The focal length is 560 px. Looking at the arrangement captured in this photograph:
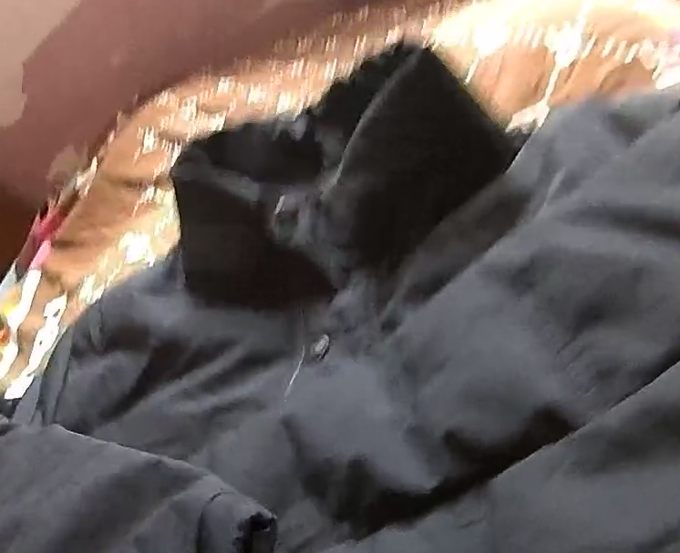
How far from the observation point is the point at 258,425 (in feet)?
0.817

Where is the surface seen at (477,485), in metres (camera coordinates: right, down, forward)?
(0.050, 0.070, 0.185)

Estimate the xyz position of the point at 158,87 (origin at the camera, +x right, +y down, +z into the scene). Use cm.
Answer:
(-32.4, -38.1, 100.7)

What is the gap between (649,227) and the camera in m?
0.202

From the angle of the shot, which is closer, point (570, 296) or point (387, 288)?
point (570, 296)

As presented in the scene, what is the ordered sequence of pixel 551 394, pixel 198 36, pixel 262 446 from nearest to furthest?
pixel 551 394
pixel 262 446
pixel 198 36

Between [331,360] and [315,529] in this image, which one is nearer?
[315,529]

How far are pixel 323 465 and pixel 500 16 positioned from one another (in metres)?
0.363

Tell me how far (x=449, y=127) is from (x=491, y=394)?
0.153m

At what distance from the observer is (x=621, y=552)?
134 millimetres

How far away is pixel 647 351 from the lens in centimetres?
17.5

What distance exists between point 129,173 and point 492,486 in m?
0.688

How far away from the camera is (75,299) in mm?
620

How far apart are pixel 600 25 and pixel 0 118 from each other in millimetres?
1194

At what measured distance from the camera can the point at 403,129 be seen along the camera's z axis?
0.299 meters

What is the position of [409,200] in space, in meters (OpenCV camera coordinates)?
(0.039, -0.043, 0.308)

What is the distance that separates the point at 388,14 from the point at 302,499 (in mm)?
713

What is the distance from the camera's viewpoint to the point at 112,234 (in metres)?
0.705

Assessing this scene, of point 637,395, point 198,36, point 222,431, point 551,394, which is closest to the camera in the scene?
point 637,395

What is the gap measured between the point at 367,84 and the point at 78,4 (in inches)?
34.33

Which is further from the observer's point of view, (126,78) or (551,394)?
(126,78)

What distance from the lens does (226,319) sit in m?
0.347

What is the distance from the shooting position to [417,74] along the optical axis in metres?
0.293
